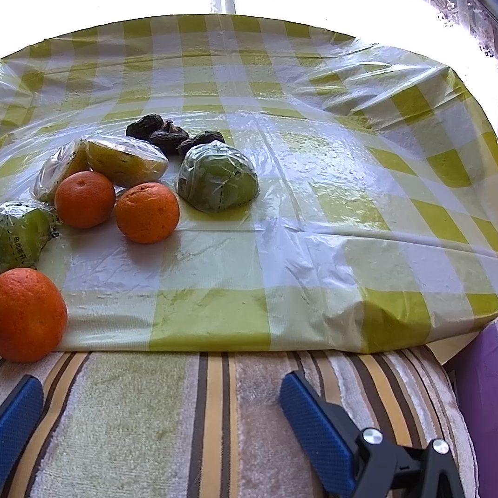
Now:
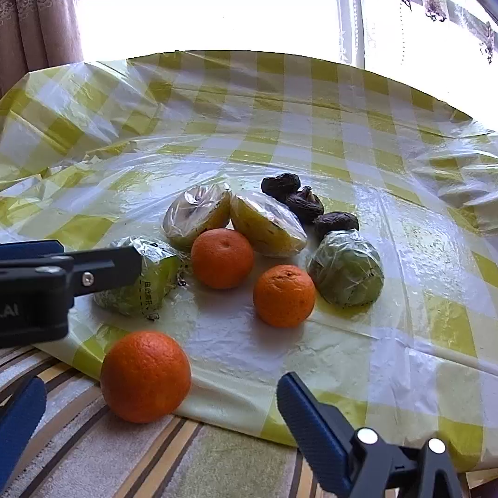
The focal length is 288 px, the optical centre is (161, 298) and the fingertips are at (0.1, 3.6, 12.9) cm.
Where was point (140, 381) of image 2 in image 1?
[8, 304]
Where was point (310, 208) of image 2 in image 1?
[172, 137]
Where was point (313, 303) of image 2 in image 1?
[176, 209]
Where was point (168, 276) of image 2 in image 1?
[38, 229]
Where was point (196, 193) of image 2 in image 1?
[58, 153]
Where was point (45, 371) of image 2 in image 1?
out of view
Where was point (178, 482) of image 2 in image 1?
[65, 425]
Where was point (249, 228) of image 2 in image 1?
[103, 164]
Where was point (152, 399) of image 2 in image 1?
[25, 322]
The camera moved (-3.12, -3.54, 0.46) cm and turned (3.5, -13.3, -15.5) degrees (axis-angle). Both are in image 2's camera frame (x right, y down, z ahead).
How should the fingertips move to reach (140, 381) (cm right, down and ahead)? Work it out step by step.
Same point in image 1: (8, 304)
Lens distortion: large, but it mostly cancels out here
With the camera's turn undone = (8, 304) rotated by (-3.5, 13.3, 15.5) degrees = (86, 291)
Disparity in y = 291 - 381 = -90 px
Pixels from centre = 291 - 298 = -7 px
Depth = (focal length × move down - pixels from centre × move ahead) / disparity = (288 × (-3.54) - (-7) × 0.46) / (-90) = (-1019.52 - (-3.22)) / (-90) = -1016.3 / (-90) = 11.3 cm
Right of the camera ≈ -0.9 cm
Down from the camera ≈ 3.4 cm
From the fingertips = (right, down, depth) - fingertips = (-0.9, 3.4, 11.3) - (0.1, 3.6, 12.9) = (-1.0, -0.2, -1.6) cm
Between the fingers? yes
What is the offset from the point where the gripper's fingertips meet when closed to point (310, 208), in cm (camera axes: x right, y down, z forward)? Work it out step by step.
Same point in image 1: (172, 137)
Lens distortion: too large to triangulate
Depth by eye ≈ 21.8 cm
Right of the camera ≈ 12.9 cm
Down from the camera ≈ -7.9 cm
From the fingertips = (right, down, depth) - fingertips = (12.9, -7.9, 21.8) - (0.1, 3.6, 12.9) = (12.8, -11.5, 8.9) cm
Between the fingers? no
